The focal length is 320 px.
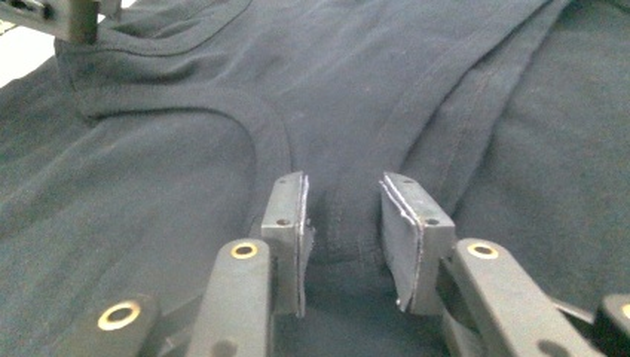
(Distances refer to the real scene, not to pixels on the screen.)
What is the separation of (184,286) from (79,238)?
0.224 ft

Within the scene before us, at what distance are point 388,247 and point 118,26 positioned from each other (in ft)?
0.871

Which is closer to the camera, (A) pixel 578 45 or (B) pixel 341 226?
(B) pixel 341 226

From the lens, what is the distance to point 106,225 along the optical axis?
15.0cm

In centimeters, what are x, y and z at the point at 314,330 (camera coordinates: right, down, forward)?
(0.0, 4.4, 9.1)

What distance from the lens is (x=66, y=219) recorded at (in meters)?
0.159

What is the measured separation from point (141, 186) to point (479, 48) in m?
0.188

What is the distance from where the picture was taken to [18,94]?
22.4 centimetres

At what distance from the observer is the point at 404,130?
0.442ft

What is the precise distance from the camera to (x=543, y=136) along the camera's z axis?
0.121 meters

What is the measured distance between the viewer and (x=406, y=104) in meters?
0.148

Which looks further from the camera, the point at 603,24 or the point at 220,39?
the point at 220,39

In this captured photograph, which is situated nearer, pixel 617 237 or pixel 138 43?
pixel 617 237

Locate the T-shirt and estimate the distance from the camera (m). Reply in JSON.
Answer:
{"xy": [342, 238], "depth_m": 0.104}

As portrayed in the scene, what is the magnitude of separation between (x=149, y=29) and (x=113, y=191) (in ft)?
0.473

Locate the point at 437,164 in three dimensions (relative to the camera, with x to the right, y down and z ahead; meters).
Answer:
(0.046, -0.005, 0.122)

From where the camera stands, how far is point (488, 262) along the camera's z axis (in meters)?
0.063

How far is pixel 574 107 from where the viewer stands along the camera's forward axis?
13.2 centimetres
